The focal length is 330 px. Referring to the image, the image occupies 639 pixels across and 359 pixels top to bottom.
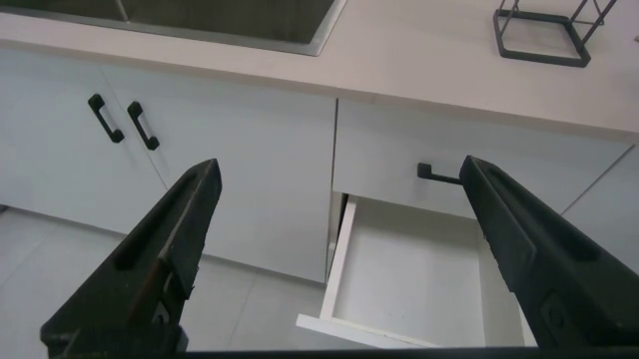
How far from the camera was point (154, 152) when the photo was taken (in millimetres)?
636

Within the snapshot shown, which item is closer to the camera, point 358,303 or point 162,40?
point 162,40

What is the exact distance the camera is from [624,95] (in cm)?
41.3

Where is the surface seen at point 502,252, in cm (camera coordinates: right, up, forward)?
(5.8, -2.1, 9.9)

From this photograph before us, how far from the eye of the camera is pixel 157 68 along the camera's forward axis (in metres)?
0.454

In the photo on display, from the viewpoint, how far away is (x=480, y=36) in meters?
0.520

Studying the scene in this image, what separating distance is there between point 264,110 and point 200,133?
14.4 cm

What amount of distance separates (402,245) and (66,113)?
2.363ft

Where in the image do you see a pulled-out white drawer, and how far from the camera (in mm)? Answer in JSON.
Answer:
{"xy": [419, 289], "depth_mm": 659}

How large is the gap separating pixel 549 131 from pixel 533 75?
0.345 ft

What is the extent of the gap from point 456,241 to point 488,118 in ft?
1.351

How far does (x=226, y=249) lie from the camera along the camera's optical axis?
2.932 ft

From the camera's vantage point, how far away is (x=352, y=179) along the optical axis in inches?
21.91

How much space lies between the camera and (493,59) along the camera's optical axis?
46.7cm

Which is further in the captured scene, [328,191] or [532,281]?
[328,191]

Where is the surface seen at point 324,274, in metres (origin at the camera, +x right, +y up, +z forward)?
(0.027, -0.241, 0.860)

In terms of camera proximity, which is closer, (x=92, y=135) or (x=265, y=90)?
(x=265, y=90)

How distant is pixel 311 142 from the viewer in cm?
51.0
